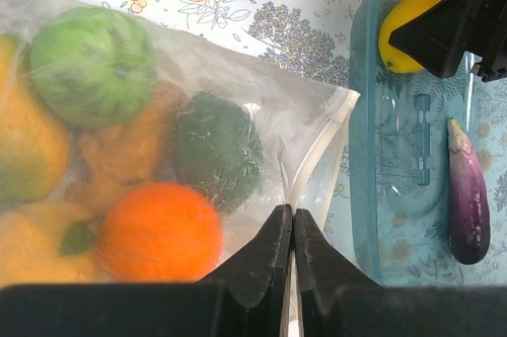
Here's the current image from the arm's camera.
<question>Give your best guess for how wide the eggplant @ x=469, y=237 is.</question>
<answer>4.0 cm</answer>
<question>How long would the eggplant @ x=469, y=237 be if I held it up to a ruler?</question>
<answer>14.7 cm</answer>
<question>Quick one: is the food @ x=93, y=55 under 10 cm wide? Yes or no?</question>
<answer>Yes</answer>
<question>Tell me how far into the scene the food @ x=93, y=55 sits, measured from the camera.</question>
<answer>26.9 cm</answer>
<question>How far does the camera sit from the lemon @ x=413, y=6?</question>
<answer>37.5 cm</answer>
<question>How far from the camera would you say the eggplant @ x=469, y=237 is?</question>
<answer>45.6 cm</answer>
